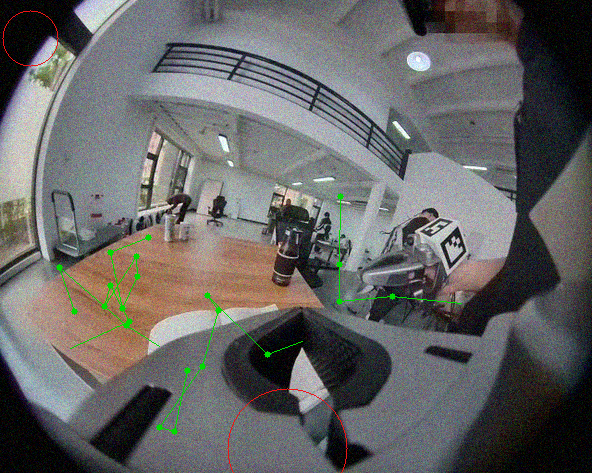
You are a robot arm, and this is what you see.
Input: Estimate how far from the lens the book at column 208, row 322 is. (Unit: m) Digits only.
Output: 0.26
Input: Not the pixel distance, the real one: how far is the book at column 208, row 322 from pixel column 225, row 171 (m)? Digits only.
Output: 6.37
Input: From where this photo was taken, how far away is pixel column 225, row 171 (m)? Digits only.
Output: 5.11
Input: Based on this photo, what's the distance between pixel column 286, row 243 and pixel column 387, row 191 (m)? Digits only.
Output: 3.97
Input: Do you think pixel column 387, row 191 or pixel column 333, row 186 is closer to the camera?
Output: pixel column 387, row 191
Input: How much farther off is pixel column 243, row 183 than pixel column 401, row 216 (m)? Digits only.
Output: 2.15
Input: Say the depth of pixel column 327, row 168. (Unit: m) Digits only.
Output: 3.78
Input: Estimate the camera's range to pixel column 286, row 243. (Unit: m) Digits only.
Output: 0.56
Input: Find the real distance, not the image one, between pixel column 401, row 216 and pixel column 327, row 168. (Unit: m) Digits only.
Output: 2.43
